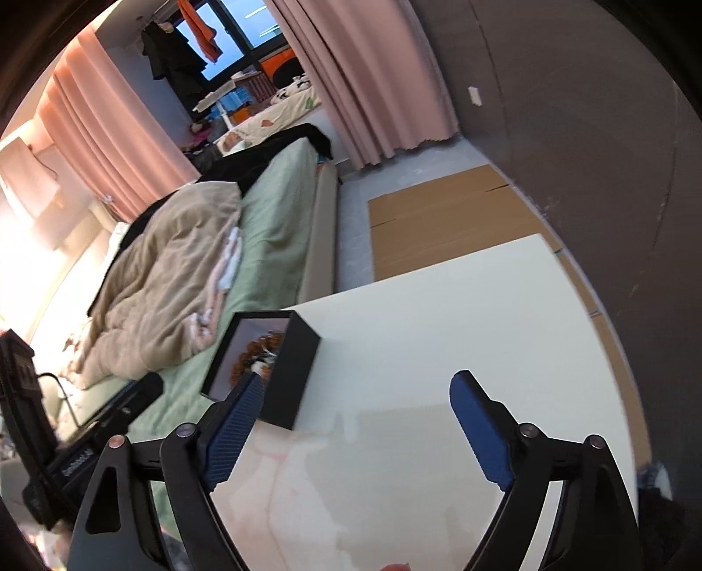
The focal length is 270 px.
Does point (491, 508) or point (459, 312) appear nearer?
point (491, 508)

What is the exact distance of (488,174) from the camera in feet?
3.335

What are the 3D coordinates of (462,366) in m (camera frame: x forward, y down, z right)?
(0.214, 0.055, 0.092)

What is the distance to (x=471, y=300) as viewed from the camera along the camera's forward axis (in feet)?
0.807

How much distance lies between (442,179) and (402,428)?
1200 millimetres

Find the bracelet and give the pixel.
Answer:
(249, 354)

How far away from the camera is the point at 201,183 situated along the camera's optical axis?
625 millimetres

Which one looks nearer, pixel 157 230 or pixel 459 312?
pixel 459 312

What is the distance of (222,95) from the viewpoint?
1.148m

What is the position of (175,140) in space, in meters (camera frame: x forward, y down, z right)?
(1.481, -1.258, -1.399)

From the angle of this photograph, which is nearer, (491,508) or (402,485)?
(491,508)

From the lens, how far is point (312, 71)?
3.137ft

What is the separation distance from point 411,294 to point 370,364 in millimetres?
87

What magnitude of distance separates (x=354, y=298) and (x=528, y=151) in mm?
841

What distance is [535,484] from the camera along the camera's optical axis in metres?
0.043

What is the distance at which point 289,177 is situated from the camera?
774mm

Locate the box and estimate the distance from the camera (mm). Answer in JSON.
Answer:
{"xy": [293, 374], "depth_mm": 254}

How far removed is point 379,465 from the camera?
0.633 ft

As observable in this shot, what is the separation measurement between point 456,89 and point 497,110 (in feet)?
1.449
